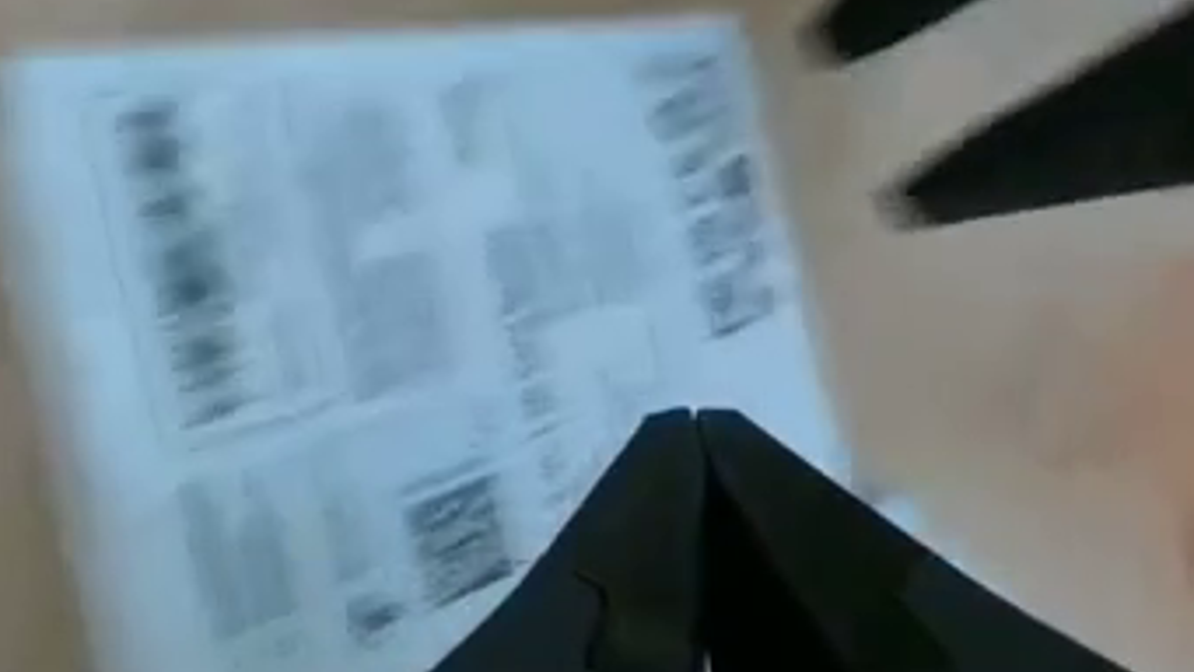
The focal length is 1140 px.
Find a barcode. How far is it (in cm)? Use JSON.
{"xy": [456, 537], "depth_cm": 14.1}
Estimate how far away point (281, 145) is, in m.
0.137
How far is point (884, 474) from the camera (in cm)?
21.2
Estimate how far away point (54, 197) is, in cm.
12.2
